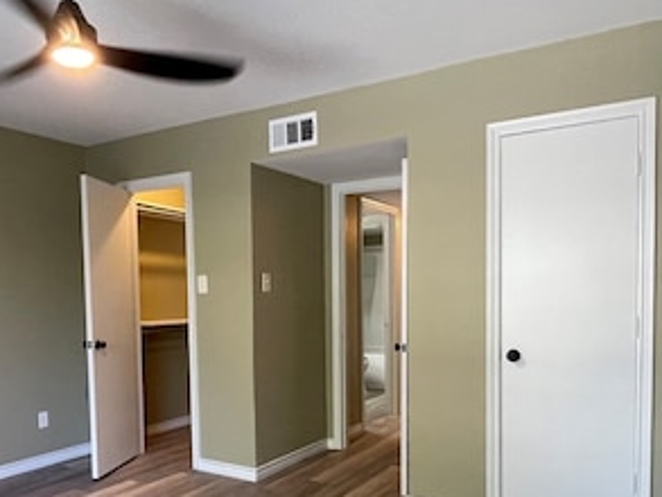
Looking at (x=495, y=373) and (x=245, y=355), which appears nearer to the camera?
(x=495, y=373)

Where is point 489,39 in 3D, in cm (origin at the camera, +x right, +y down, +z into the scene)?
(72, -93, 293)

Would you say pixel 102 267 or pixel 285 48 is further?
pixel 102 267

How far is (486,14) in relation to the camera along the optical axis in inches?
106

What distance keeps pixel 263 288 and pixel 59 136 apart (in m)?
1.91

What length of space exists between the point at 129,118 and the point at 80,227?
1125mm

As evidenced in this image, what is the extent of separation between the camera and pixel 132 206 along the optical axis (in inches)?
172

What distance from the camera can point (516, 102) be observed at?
302 centimetres

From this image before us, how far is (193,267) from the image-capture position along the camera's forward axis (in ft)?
13.3

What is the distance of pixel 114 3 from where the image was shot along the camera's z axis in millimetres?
2473

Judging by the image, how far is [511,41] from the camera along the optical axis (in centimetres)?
296

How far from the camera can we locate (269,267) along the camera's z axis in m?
3.97

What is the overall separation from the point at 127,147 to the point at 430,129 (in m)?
2.33

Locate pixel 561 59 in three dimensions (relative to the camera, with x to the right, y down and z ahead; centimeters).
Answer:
(106, -84, 295)

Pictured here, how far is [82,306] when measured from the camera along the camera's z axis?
444 cm

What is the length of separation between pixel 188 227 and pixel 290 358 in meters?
1.16

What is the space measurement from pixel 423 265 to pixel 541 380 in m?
0.84

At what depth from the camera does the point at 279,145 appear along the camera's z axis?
371 centimetres

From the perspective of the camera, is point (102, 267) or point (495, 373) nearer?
point (495, 373)

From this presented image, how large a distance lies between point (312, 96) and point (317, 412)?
2.29 metres

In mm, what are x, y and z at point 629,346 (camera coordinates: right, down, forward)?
(1349, 473, 2675)
